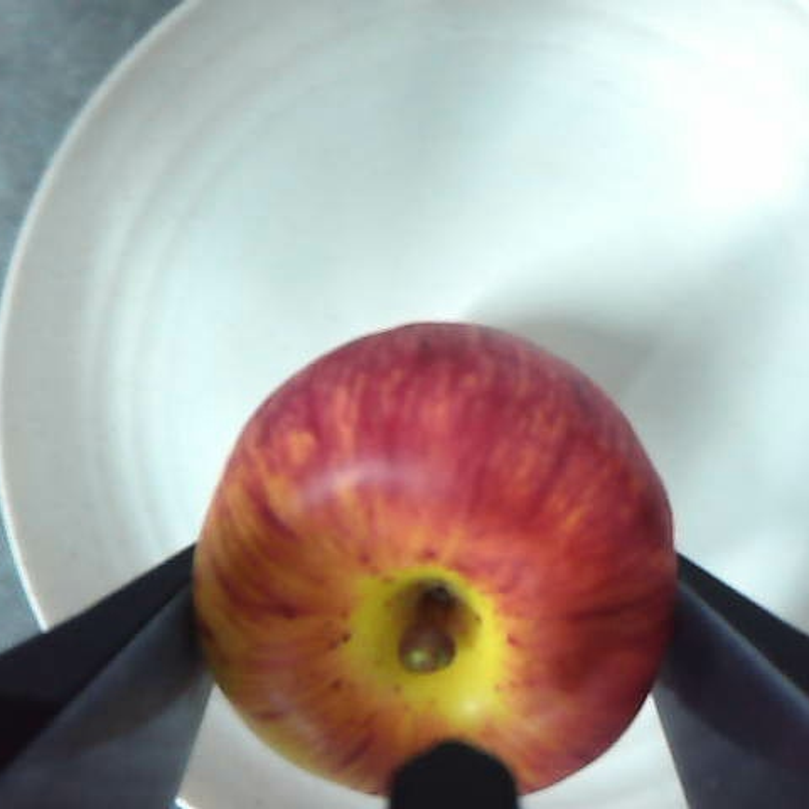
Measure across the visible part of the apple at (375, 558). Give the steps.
Actual size ≈ 6.3 cm
Endpoints: (196, 558), (675, 558)
Apparent size = 675 - 196 = 479 px
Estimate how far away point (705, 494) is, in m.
0.164
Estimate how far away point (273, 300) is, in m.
0.182
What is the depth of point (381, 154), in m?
0.179
